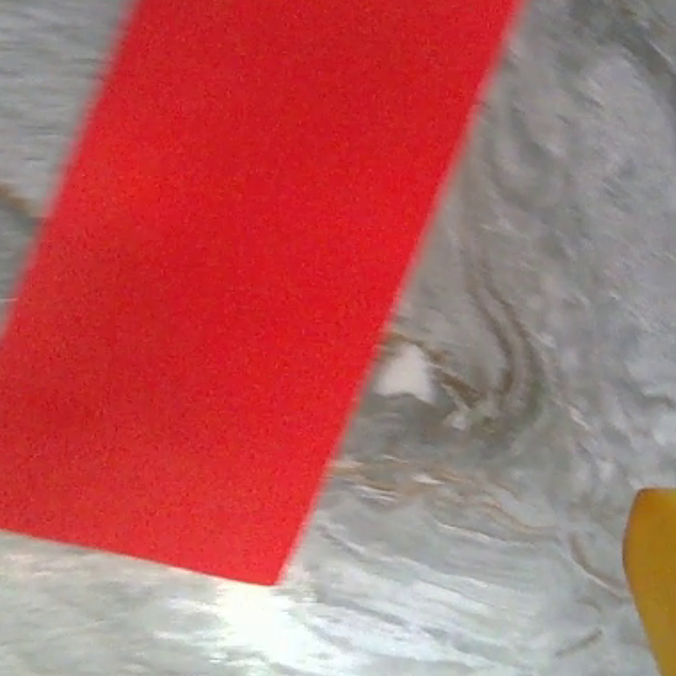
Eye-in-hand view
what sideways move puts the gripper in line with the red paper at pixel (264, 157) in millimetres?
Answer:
8 left
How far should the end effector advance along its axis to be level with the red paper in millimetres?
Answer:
115
